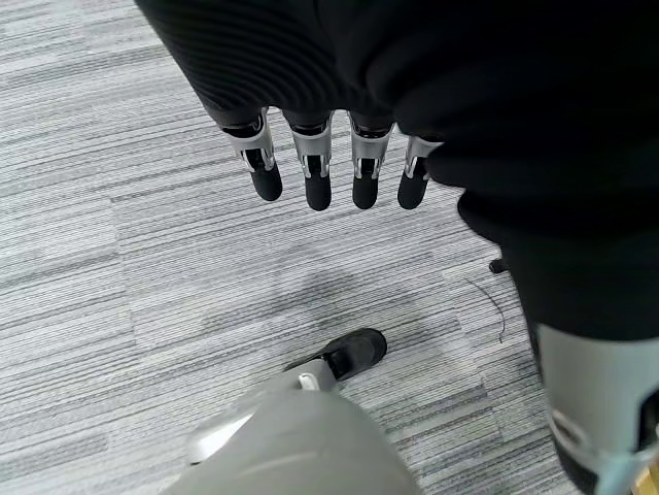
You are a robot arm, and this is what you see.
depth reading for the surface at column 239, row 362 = 53.9 centimetres
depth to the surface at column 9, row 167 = 57.7 centimetres
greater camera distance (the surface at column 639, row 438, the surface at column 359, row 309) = the surface at column 359, row 309
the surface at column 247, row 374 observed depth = 53.6 centimetres
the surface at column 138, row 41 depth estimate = 63.6 centimetres
